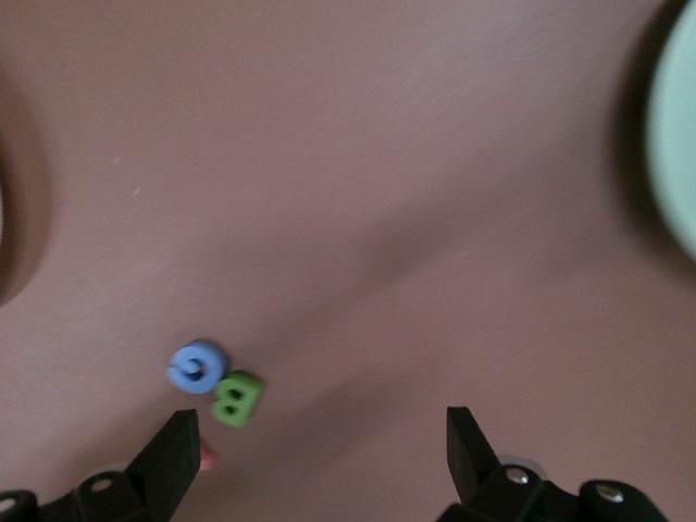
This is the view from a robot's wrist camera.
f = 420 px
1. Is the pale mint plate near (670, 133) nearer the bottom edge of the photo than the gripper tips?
No.
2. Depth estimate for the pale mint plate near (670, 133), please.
~22.0cm.
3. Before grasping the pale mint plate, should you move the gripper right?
Yes.
